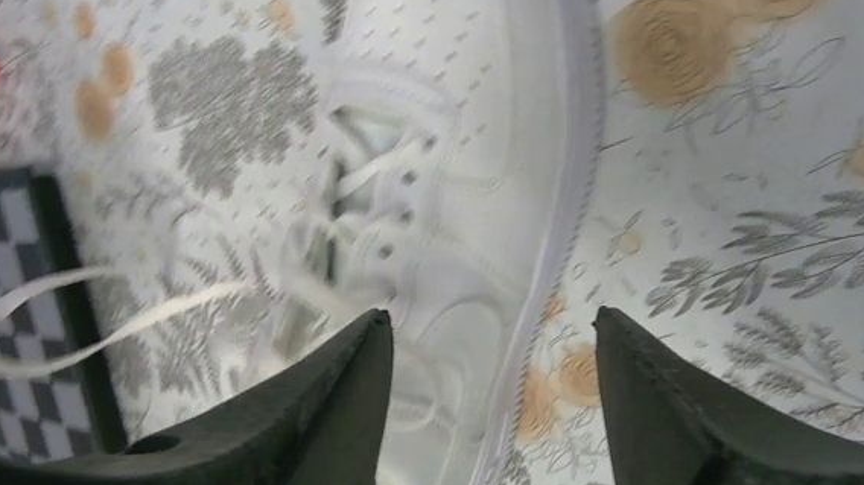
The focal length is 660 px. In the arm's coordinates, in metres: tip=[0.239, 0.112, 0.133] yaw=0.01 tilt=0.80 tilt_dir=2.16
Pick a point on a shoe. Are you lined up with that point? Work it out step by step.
Shoe: pixel (460, 117)
Spot straight below the gripper: (657, 222)
Gap right in the image ≈ -0.050 m
Gap up in the image ≈ 0.042 m
Image right, in the arm's axes = (cos(yaw), sin(yaw)) = (cos(0.01), sin(0.01)) = (1.000, 0.010)
Image up, in the arm's axes = (-sin(yaw), cos(yaw)) = (-0.010, 1.000)
Move = gap right × image right + gap up × image up = -0.050 × (1.000, 0.010) + 0.042 × (-0.010, 1.000) = (-0.050, 0.042) m
Goal = tip + move = (0.239, 0.112) + (-0.050, 0.042) = (0.189, 0.154) m
Distance to move = √((-0.050)² + 0.042²) = 0.065 m
Lined up (within 0.02 m)? 0.065 ≥ 0.02, so no
